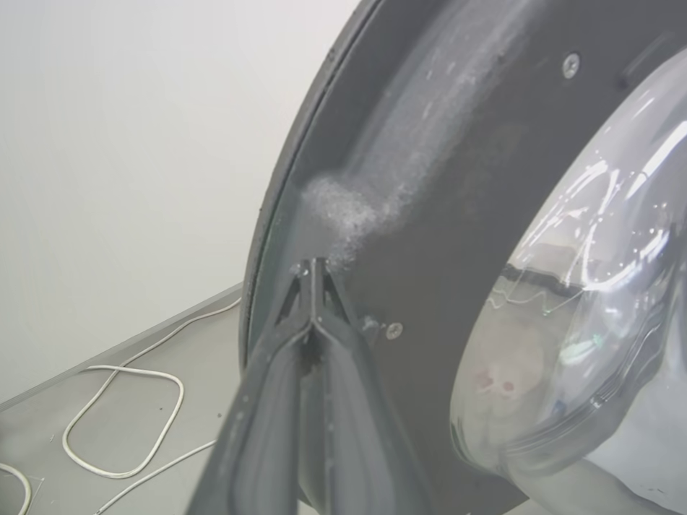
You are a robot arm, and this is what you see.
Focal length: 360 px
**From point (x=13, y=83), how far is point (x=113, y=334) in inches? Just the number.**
22.5

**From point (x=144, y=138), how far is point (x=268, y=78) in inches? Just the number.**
11.8

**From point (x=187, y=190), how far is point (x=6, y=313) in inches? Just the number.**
18.0

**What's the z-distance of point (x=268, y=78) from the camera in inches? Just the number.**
30.6

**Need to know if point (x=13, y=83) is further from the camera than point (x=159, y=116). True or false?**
false

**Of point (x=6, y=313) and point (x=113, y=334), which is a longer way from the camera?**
point (x=113, y=334)

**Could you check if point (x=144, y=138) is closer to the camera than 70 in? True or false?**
true

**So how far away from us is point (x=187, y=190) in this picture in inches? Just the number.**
31.4

